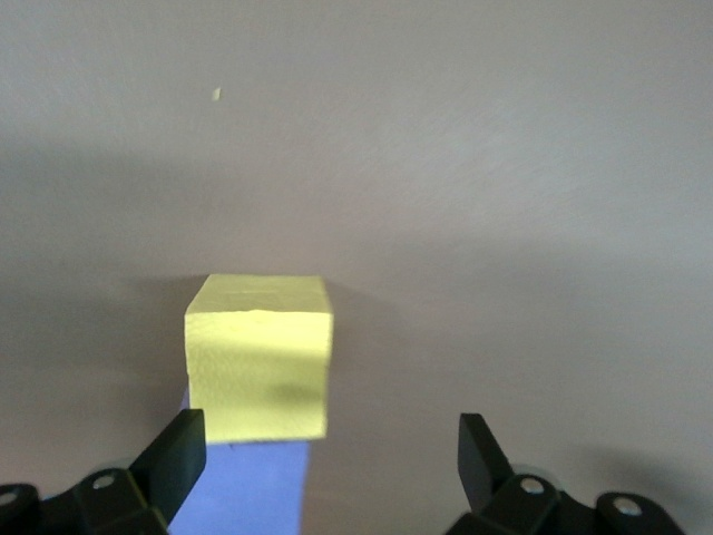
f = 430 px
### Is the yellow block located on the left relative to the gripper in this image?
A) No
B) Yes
B

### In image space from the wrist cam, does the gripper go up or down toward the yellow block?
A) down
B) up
B

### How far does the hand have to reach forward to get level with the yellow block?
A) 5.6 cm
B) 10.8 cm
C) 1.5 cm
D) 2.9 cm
C

